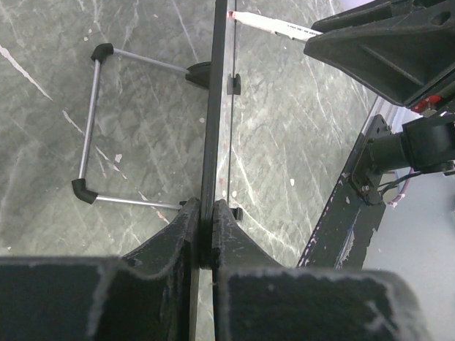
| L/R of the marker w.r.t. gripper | Right. |
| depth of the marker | 0.217 m. |
